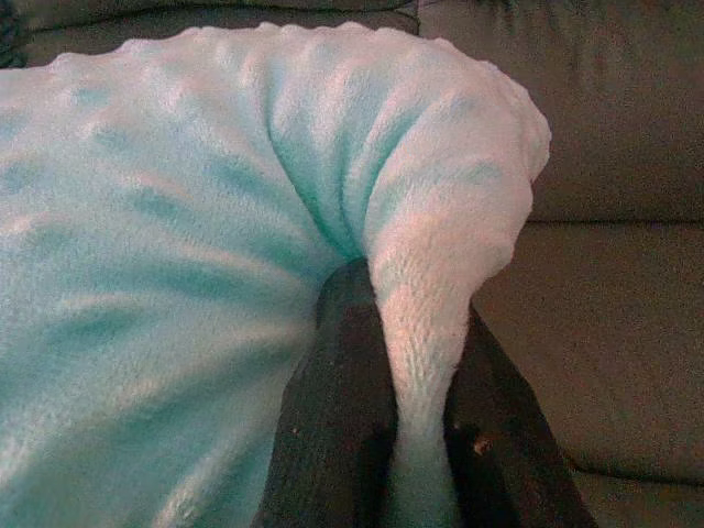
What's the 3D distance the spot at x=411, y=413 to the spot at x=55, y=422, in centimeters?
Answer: 5.2 centimeters.
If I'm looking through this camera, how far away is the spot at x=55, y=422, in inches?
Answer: 2.5 inches.
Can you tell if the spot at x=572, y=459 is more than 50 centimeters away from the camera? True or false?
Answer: False.
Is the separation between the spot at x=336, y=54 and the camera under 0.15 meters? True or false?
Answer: True.
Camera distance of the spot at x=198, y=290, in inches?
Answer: 3.3 inches.
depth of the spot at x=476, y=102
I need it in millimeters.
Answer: 98 millimeters.
